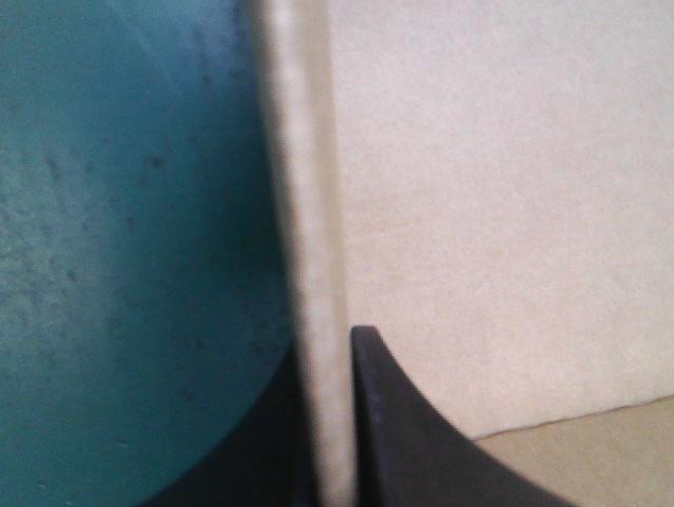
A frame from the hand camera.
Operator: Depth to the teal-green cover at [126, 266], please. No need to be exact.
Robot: 15 centimetres
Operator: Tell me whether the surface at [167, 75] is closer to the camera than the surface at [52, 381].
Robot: yes
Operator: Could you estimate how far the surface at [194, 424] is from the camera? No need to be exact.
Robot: 17 centimetres
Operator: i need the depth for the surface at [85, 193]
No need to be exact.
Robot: 15 centimetres
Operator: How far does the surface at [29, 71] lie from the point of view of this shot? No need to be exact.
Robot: 13 centimetres
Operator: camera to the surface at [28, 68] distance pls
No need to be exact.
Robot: 13 centimetres
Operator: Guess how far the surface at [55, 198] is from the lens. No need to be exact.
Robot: 15 centimetres
